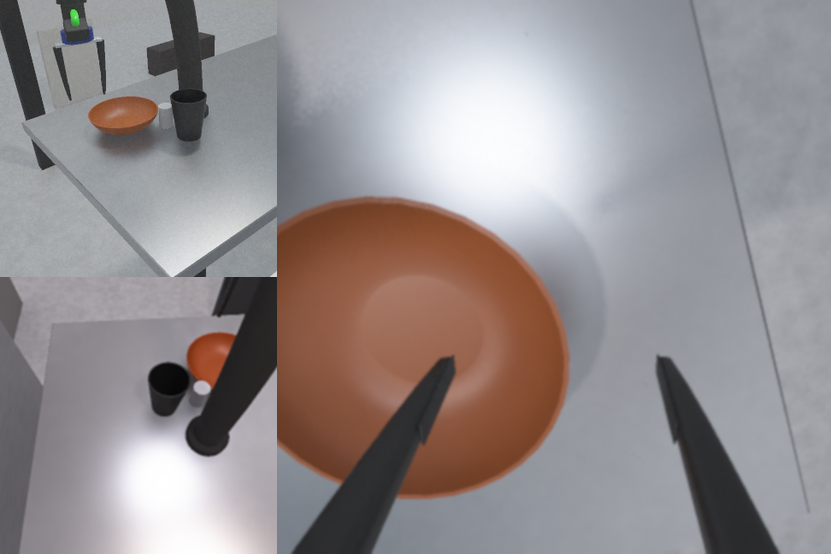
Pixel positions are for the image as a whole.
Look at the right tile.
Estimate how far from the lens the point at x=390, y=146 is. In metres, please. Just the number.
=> 0.274
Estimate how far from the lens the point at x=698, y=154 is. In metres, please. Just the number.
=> 0.267
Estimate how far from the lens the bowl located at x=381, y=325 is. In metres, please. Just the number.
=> 0.306
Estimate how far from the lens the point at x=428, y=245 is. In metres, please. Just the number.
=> 0.283
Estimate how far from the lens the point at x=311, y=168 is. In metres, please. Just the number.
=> 0.280
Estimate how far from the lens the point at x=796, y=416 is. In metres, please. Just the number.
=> 1.319
